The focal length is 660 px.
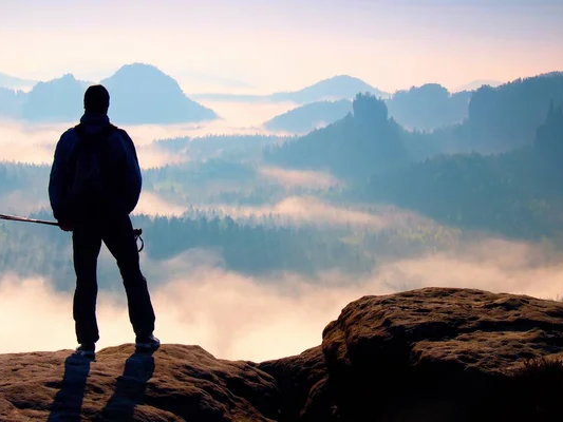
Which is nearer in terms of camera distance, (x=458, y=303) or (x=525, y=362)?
(x=525, y=362)

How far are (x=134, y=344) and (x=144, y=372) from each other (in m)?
2.16

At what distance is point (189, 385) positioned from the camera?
11.2 m

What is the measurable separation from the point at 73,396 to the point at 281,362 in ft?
18.9

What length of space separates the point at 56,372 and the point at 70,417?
159 cm

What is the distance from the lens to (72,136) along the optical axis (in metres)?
11.6

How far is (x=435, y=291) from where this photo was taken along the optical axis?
47.2 feet

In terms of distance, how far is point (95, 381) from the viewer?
33.8ft

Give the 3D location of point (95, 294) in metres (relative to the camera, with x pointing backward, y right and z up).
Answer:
(-12.14, -3.43, -1.55)

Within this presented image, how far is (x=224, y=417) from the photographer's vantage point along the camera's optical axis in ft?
35.6

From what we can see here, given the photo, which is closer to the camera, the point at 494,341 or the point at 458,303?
the point at 494,341

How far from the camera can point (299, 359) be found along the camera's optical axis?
1423 cm

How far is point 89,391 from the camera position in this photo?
393 inches

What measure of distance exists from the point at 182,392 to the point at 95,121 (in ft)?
16.4

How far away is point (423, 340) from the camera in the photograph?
1122 centimetres

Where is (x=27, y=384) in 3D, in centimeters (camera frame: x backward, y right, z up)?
(-985, -379, -260)

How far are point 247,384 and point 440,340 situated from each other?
3797mm

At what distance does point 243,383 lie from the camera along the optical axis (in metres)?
12.5

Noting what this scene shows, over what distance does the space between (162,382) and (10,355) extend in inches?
122

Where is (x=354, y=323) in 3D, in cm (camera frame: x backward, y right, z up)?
(-1311, 145, -224)

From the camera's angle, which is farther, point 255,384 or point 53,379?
point 255,384
